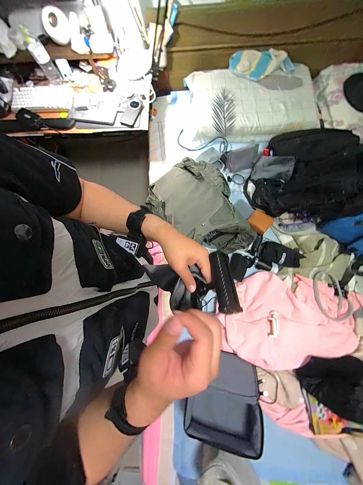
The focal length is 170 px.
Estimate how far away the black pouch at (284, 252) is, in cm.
82.1
